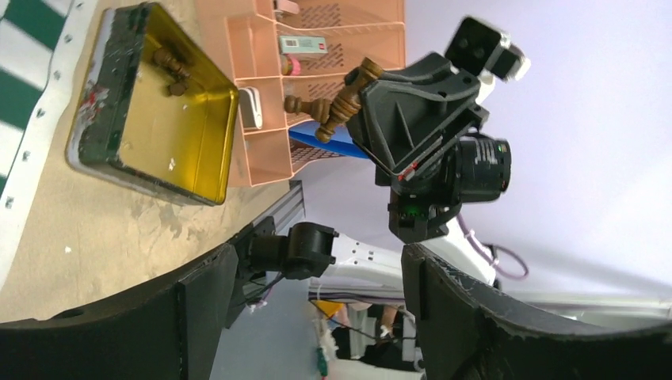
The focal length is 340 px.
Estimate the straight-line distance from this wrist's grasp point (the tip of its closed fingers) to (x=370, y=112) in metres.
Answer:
0.102

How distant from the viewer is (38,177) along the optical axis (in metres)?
0.269

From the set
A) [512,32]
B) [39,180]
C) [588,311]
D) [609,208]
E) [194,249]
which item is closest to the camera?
[39,180]

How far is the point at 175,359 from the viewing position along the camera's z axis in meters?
0.090

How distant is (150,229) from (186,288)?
0.339 metres

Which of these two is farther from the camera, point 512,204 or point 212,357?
point 512,204

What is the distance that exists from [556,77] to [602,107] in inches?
4.24

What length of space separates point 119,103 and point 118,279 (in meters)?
0.177

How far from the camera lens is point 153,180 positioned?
1.077 feet

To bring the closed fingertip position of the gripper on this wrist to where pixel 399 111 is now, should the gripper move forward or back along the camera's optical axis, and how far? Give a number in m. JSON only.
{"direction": "forward", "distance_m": 0.084}

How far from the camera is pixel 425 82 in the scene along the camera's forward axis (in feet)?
0.873

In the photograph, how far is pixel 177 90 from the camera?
1.356 feet

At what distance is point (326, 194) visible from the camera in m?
0.862

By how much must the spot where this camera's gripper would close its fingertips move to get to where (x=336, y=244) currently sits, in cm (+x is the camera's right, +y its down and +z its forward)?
(0.0, 5.8, 40.4)

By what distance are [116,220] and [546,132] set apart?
0.769 m

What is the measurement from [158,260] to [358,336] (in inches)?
48.46

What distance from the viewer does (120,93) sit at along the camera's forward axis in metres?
0.291

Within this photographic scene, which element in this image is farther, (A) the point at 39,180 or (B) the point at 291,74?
(B) the point at 291,74

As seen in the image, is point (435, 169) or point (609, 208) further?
point (609, 208)

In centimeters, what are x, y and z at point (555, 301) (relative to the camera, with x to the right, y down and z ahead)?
(50.2, 25.2, 78.8)

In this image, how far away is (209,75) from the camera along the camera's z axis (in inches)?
17.29

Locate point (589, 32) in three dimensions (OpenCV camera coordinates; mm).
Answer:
(472, -307, 640)

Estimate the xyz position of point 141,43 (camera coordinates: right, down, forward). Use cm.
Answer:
(-18.1, -13.6, 30.6)

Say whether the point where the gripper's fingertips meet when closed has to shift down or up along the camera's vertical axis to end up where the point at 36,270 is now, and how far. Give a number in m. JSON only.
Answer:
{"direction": "down", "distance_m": 0.036}

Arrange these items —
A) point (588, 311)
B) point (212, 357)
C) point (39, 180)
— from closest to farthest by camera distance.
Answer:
point (212, 357) → point (39, 180) → point (588, 311)

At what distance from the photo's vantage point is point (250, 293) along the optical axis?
1.930 feet

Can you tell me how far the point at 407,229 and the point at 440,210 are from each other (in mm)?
42
